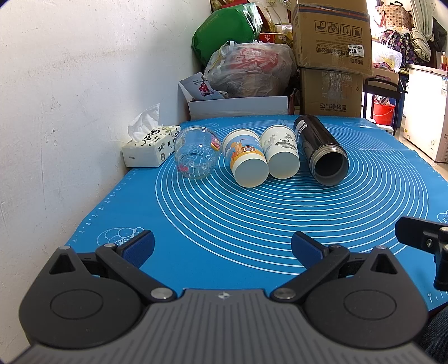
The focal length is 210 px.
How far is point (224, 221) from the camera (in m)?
0.251
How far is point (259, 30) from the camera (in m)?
0.836
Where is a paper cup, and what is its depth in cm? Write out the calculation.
Position in the image: (241, 147)
Endpoints: (228, 163), (262, 152)
Size in the image = sqrt((262 - 228)^2 + (163 - 152)^2) = 36 px
Real size ≈ 5.2 cm
Distance = focal length * real size / size in the image = 210 * 5.2 / 36 = 30.3 cm
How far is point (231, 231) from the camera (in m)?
0.235
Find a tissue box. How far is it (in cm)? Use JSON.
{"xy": [150, 152], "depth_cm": 39.0}
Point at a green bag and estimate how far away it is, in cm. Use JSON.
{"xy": [238, 23], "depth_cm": 65.4}
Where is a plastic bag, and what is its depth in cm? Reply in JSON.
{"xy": [246, 70], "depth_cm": 68.0}
